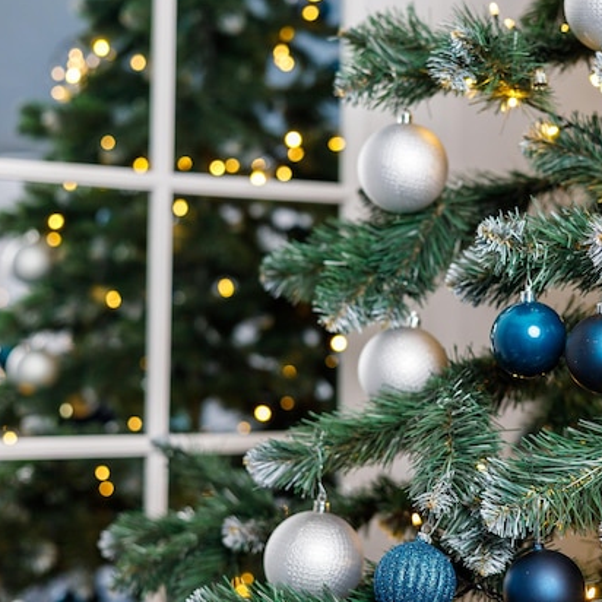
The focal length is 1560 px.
| depth of the window pane located at (241, 320) | 1.84 meters |
